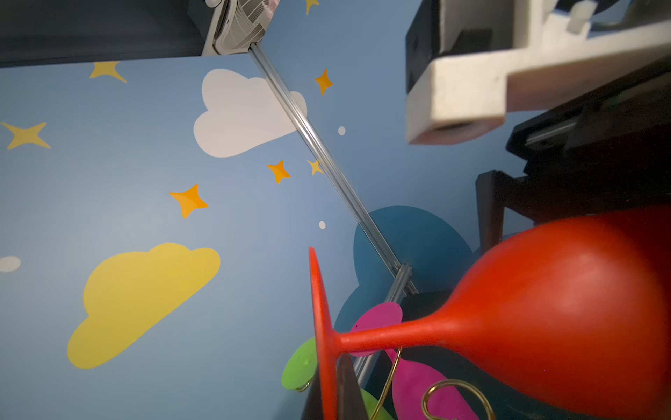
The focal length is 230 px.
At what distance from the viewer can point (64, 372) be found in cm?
33.1

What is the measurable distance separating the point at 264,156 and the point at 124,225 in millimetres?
344

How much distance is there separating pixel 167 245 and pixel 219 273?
0.355ft

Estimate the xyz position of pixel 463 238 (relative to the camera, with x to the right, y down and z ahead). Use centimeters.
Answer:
(39.7, 1.6, 70.3)

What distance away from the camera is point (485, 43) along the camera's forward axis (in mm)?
73

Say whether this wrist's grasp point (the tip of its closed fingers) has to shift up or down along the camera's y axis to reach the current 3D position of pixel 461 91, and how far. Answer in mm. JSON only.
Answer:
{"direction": "up", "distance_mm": 95}

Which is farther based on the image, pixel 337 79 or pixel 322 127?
pixel 322 127

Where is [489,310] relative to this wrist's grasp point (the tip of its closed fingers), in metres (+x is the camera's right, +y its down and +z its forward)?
(0.057, -0.025, -0.011)

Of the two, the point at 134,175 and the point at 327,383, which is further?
the point at 134,175

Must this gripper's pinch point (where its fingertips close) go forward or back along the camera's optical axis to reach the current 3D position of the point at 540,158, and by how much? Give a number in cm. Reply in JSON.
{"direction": "forward", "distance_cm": 4.8}

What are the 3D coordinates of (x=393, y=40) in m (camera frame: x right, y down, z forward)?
(0.145, -0.412, 0.539)

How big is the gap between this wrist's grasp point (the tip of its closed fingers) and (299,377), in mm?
226

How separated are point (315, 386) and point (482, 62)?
11.0 centimetres

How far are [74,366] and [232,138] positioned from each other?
19.36 inches

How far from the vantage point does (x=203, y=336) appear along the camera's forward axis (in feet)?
1.473

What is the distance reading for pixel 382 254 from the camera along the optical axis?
0.858 m

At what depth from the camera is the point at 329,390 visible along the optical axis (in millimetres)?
71

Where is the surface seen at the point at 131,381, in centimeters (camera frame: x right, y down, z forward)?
(-31.4, 21.6, 37.0)

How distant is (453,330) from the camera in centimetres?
8.5

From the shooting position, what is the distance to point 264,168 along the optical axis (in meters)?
0.635

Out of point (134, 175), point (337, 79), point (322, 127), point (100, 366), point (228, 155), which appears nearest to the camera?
point (100, 366)

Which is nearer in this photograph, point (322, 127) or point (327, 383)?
point (327, 383)

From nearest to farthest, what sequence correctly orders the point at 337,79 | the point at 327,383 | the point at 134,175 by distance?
1. the point at 327,383
2. the point at 134,175
3. the point at 337,79

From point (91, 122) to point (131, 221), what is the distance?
182 mm

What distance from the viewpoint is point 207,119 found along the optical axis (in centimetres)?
56.8

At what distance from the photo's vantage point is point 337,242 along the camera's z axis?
739 millimetres

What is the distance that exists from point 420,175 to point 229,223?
52.1cm
